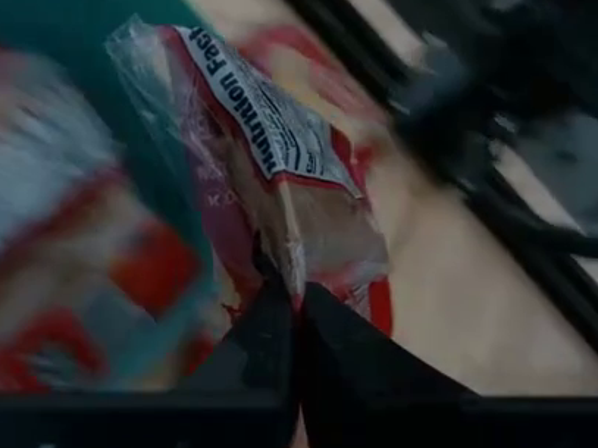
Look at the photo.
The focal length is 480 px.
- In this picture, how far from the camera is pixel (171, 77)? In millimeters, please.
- about 123 millimeters
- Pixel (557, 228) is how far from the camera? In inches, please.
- about 21.2 inches
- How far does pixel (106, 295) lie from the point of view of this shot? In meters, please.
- about 0.211 meters
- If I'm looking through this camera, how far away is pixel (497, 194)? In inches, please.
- about 22.0 inches
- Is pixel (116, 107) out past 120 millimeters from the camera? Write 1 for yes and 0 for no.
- 1
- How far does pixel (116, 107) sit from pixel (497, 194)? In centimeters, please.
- about 44.1 centimeters
